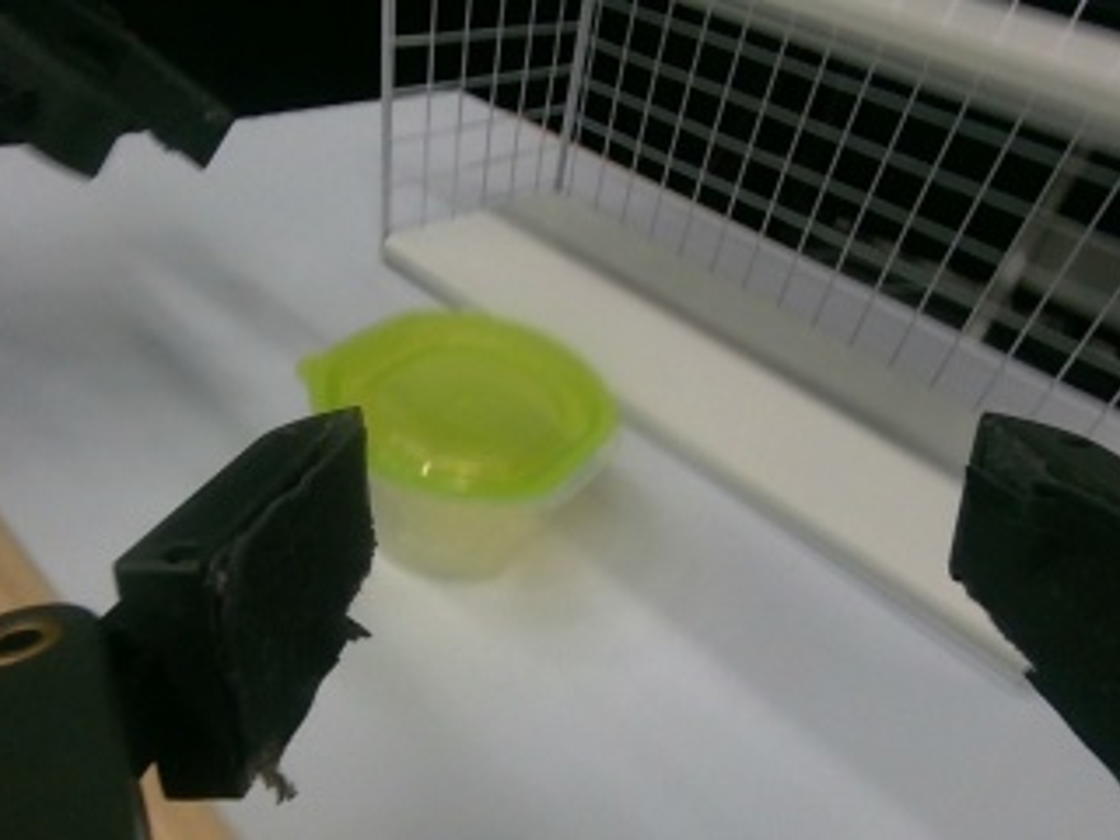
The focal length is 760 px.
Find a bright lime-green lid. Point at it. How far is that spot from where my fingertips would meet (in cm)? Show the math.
Where the fingertips would meet: at (646, 463), depth ≈ 11.2 cm
Bright lime-green lid: at (488, 407), depth ≈ 28.1 cm
Ahead = object depth − fingertip depth = 28.1 − 11.2 = 16.9 cm
Right of the fingertips ≈ -4.5 cm
Down from the fingertips ≈ -1.1 cm
Total distance = √(ahead² + right² + down²) = √(16.9² + (-4.5)² + (-1.1)²) = 17.5 cm
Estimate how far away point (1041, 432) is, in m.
0.09
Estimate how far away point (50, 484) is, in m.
0.28
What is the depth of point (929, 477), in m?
0.36
